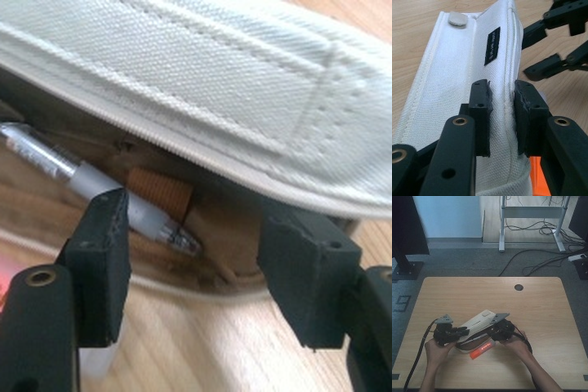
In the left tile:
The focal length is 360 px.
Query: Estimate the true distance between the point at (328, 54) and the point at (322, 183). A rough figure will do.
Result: ~1 in
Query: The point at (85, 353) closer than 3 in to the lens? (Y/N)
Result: N
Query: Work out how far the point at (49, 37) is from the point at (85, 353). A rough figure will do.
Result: ~4 in
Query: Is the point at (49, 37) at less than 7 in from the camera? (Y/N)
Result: Y
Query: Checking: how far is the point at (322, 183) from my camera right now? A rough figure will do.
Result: ~3 in
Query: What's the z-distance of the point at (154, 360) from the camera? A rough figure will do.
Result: ~5 in
